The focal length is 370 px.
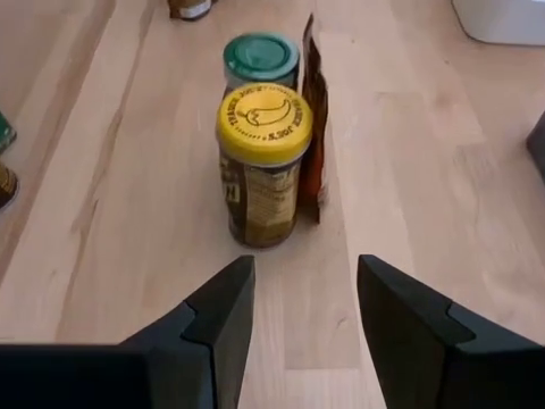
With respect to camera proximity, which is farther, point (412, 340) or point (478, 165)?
point (478, 165)

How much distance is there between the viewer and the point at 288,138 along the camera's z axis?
0.575ft

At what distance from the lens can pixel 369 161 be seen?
1.009ft

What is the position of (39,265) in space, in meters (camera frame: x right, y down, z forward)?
(-0.159, 0.041, 0.247)

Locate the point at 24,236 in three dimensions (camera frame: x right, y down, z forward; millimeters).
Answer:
(-177, 23, 258)

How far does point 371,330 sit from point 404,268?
0.579 ft

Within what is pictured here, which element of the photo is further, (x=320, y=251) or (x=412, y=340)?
(x=320, y=251)

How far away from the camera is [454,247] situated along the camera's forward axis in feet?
0.877

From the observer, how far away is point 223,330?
0.063 m

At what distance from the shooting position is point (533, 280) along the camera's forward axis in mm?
255

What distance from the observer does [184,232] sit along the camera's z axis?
26.5 centimetres

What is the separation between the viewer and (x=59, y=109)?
32.7 cm

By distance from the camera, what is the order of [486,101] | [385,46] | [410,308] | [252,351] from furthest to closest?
[385,46]
[486,101]
[252,351]
[410,308]

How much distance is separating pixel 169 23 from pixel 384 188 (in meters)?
0.298

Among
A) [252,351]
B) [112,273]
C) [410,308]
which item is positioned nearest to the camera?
[410,308]

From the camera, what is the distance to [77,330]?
0.738 ft

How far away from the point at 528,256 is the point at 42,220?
35.5 centimetres

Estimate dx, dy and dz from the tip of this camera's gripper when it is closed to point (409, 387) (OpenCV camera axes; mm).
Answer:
(18, 19, -34)

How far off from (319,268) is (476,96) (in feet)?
0.814

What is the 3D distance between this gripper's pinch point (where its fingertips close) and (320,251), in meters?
0.155

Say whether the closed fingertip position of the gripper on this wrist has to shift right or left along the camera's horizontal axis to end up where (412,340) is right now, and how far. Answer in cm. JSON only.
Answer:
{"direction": "right", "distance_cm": 1.8}

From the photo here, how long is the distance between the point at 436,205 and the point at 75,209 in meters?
0.276

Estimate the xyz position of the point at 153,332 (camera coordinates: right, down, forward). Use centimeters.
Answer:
(-2.0, 2.2, 6.2)

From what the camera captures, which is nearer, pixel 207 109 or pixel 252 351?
pixel 252 351

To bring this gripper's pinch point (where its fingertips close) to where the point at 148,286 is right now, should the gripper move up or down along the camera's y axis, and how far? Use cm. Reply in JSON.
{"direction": "down", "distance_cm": 3.6}

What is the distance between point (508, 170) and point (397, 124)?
0.325 feet

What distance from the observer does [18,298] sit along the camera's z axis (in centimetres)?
23.4
